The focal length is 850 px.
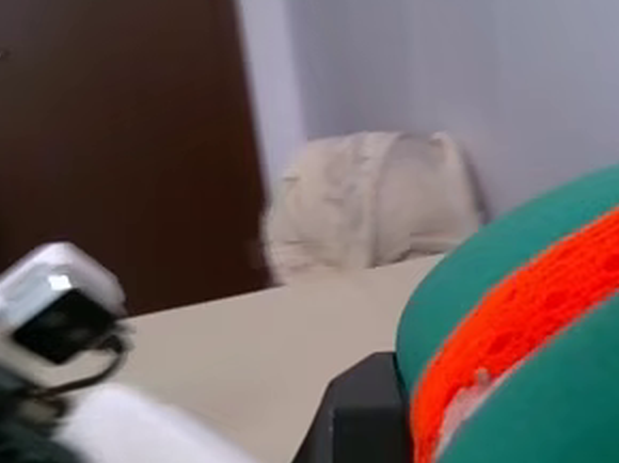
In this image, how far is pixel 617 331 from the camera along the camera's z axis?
0.173 feet

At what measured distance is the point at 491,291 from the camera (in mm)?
72

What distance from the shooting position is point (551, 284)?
0.065m

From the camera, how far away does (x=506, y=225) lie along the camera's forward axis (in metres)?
0.089

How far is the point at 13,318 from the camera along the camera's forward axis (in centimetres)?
37.7

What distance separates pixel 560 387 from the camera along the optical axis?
0.176 ft

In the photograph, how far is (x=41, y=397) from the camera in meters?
0.396

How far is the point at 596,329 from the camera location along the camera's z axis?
0.055 meters

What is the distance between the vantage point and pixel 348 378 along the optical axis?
91 millimetres
